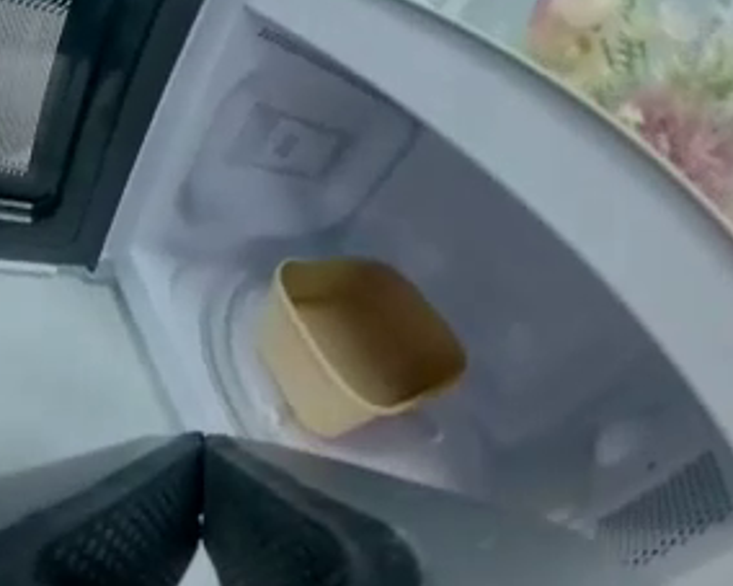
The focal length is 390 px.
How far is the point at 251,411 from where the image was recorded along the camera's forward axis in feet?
0.69

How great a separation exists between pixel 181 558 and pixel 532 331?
1.103ft

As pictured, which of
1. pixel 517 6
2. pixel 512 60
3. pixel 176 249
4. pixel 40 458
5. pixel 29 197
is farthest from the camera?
pixel 517 6

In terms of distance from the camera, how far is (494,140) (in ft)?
0.37

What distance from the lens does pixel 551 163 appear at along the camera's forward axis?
10.6 cm

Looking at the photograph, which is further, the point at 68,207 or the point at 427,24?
the point at 68,207

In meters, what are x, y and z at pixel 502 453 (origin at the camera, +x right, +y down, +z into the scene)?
(0.125, 0.140, 0.357)

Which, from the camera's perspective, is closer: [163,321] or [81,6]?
[81,6]

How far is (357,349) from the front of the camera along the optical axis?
0.31 meters

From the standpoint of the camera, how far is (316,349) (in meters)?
0.21

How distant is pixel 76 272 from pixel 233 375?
14.1cm

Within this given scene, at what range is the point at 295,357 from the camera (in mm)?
223

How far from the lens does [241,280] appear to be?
0.29 metres

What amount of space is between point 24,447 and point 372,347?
252 millimetres

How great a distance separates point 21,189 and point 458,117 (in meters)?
0.23

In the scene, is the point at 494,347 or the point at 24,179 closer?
the point at 24,179

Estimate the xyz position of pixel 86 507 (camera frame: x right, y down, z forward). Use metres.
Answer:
(-0.046, 0.041, 0.054)

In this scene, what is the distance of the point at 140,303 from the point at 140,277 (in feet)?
0.06

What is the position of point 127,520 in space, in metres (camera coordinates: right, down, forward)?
(-0.045, 0.050, 0.065)

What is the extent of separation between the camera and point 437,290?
0.41 meters

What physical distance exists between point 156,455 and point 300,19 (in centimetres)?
16.9

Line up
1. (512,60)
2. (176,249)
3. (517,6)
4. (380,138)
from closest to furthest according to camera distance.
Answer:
(512,60)
(176,249)
(380,138)
(517,6)

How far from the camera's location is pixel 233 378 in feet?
0.71
